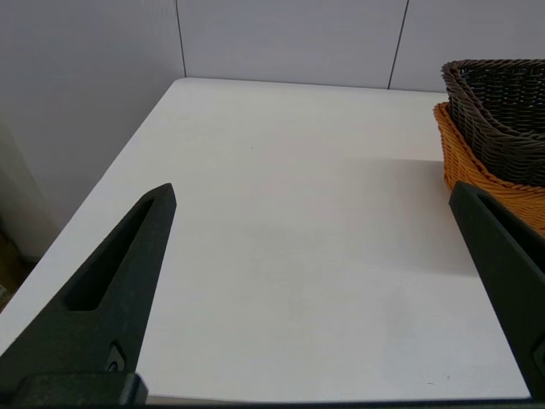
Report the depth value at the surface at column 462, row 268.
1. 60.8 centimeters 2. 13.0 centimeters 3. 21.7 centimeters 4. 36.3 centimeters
4.
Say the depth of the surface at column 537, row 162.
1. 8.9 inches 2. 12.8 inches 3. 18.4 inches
2.
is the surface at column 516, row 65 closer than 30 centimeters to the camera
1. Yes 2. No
2.
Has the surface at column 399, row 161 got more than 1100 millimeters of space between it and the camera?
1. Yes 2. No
2.
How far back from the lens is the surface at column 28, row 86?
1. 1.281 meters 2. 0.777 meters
2.
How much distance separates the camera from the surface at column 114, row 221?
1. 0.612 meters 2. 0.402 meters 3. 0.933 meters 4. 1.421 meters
2.
